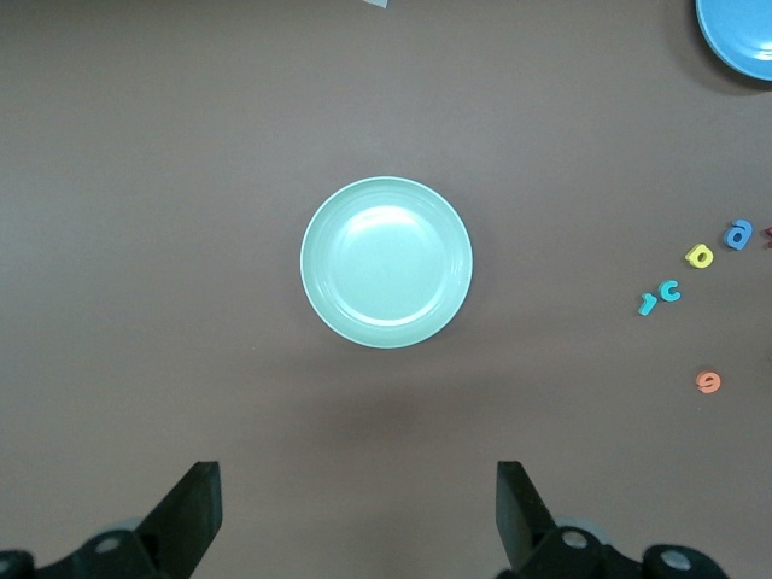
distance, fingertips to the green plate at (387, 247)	408 millimetres
